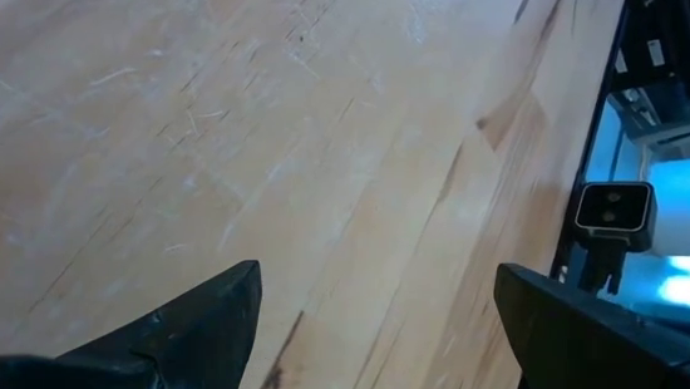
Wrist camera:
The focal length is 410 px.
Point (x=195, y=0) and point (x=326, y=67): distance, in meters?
0.056 meters

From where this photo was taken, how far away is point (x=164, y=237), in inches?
4.8 inches

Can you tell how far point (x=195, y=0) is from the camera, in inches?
5.2 inches

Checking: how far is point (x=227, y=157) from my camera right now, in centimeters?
13.7 centimeters

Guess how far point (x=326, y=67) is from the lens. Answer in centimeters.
16.7 centimeters

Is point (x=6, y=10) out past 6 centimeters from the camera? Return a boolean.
true

